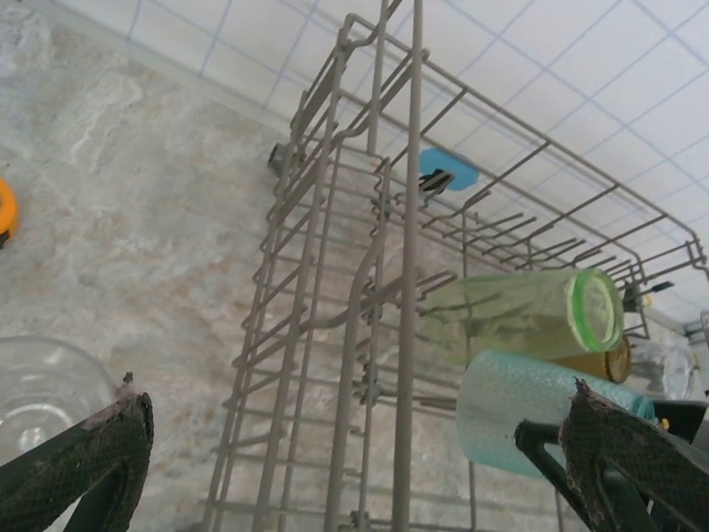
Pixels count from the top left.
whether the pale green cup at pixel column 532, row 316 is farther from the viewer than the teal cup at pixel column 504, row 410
yes

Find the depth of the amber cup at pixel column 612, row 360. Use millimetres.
Somewhere near 394 mm.

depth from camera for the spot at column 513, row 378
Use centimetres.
The depth is 28.0 cm.

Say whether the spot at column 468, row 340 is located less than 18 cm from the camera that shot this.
no

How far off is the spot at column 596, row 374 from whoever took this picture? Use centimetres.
Somewhere near 39.1 cm.

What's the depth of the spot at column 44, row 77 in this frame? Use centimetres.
I'd estimate 36.4 cm.

